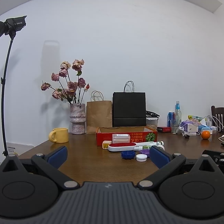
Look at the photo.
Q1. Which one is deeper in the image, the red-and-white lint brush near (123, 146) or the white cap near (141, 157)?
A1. the red-and-white lint brush

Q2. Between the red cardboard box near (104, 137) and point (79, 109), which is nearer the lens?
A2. The red cardboard box near (104, 137).

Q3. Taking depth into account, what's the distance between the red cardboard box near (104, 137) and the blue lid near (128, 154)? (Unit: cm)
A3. About 20.6 centimeters apart.

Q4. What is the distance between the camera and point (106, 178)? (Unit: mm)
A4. The camera is 317 millimeters from point (106, 178).

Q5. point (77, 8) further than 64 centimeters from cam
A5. Yes

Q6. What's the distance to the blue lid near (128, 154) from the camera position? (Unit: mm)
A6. Approximately 459 millimeters.

